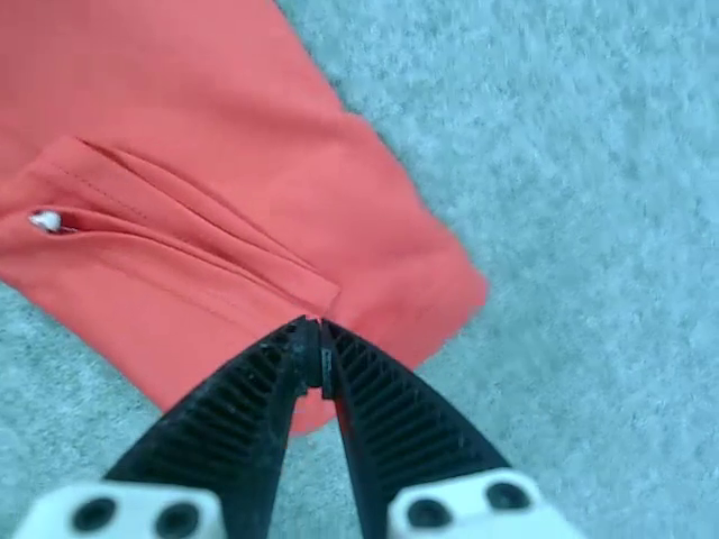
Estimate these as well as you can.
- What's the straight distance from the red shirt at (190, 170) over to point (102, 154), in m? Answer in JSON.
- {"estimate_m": 0.029}
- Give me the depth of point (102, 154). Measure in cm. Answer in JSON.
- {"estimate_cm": 17.7}
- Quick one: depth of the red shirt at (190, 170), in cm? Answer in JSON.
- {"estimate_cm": 18.5}
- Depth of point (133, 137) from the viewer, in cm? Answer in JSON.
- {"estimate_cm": 17.9}
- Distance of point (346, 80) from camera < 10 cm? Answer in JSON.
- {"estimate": false}
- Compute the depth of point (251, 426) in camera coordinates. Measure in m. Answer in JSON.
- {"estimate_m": 0.093}
